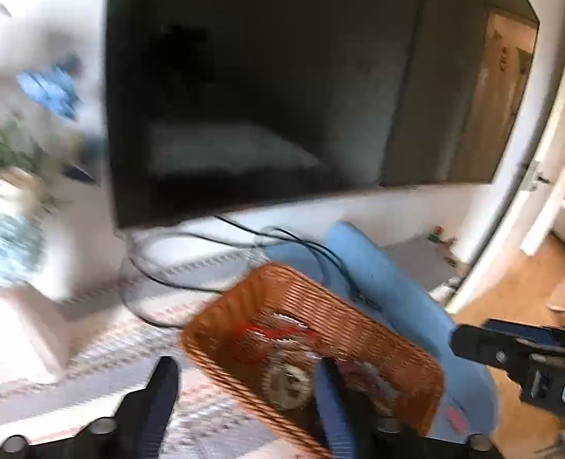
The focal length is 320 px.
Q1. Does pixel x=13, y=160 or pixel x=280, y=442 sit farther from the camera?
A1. Pixel x=280, y=442.

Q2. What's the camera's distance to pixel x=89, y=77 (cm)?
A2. 27.0 cm.

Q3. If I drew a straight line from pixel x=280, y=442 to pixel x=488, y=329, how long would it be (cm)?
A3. 26.5 cm.

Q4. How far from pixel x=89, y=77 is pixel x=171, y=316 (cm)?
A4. 32.5 cm.

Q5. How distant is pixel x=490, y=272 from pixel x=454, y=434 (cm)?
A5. 167.9 cm.

